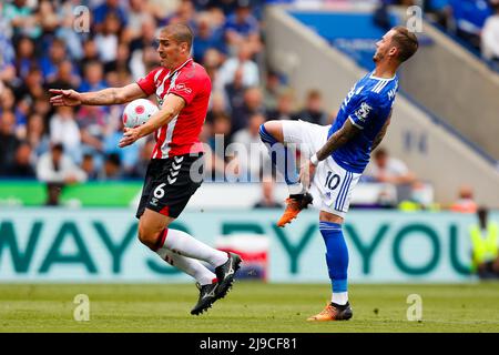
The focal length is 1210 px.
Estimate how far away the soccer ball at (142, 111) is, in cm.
1129.7
